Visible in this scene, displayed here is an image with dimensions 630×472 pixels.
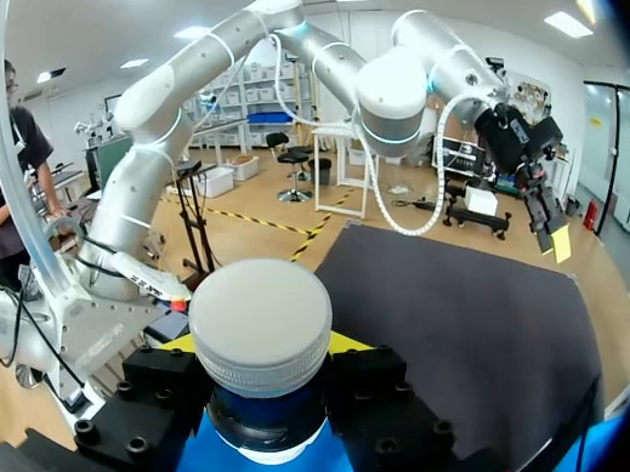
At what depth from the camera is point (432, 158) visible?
327.6 centimetres

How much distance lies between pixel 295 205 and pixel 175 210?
1219 millimetres

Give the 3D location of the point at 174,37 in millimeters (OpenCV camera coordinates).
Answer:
(-2275, -3548, 2961)

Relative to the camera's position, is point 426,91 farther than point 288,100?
No

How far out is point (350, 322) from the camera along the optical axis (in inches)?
14.24

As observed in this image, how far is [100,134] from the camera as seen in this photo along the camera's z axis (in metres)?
3.318

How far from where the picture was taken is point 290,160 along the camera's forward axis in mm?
2335

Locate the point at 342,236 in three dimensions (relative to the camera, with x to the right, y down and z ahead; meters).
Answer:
(0.061, 0.000, 0.564)

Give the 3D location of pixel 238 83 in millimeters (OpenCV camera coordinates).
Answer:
(-1250, -2721, 3809)

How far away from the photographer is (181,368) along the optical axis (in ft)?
0.218

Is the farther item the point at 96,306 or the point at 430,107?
the point at 430,107

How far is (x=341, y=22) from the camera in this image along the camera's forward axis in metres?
2.987

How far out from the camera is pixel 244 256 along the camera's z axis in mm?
1743

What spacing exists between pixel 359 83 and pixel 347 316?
330 mm

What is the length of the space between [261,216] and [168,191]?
1.518 metres

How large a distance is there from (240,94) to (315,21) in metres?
1.886

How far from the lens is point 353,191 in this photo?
270.7 centimetres

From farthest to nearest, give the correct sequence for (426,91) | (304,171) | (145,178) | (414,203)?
1. (304,171)
2. (414,203)
3. (145,178)
4. (426,91)

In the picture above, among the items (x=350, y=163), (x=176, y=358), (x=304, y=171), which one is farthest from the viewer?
(x=350, y=163)

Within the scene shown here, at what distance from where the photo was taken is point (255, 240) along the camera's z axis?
190.4 cm

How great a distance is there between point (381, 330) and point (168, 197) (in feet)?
9.745

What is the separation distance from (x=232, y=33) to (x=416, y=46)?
0.349 m

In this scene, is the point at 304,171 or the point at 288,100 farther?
the point at 288,100
